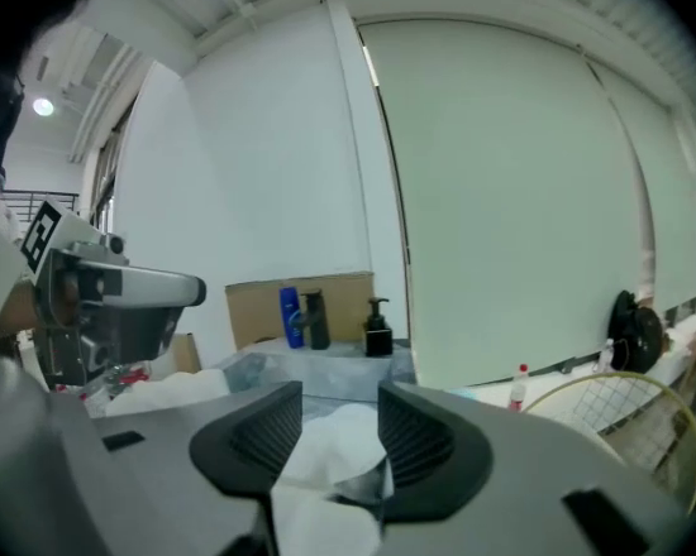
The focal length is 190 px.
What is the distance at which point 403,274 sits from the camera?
54.6 centimetres

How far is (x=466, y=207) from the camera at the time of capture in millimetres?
663

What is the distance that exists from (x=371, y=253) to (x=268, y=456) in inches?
20.87

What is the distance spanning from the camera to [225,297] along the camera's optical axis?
0.728 m

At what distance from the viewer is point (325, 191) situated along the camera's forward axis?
60.4 centimetres

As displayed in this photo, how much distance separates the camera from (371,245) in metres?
0.559

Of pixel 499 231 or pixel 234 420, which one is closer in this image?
pixel 234 420

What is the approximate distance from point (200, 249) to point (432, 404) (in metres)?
1.006

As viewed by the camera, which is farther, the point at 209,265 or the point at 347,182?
the point at 209,265

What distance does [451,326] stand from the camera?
0.691m

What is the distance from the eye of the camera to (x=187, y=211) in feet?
2.482

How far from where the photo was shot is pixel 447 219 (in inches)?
26.63

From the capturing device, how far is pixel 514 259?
639 millimetres

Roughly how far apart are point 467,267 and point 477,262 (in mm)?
48

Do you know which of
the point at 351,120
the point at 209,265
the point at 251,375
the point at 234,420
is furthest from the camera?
the point at 209,265

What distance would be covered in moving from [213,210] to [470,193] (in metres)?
1.074

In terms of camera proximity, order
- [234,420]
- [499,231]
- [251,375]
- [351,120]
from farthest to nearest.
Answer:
[499,231] > [351,120] > [251,375] > [234,420]

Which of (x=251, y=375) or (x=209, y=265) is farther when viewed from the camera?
(x=209, y=265)

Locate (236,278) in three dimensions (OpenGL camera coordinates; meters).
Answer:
(-0.454, 0.001, -0.707)

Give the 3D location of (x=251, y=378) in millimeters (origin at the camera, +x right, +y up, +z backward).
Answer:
(-284, -296, -482)

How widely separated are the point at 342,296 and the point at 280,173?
0.501 meters

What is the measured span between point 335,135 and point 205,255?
0.737 meters

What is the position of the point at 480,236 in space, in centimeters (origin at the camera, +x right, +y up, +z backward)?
(51.3, 16.3, -65.9)
